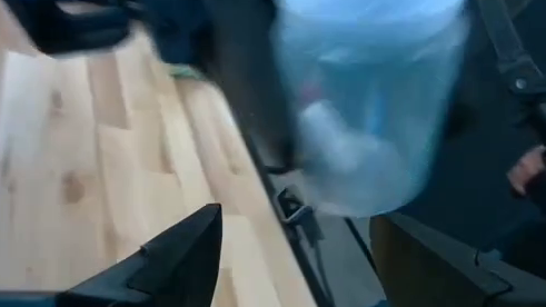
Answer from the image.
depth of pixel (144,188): 38.6 centimetres
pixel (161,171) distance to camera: 41.9 centimetres
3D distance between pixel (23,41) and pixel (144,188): 24.8 centimetres
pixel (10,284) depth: 25.4 centimetres
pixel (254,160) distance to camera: 54.5 centimetres
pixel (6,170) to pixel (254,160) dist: 31.2 centimetres
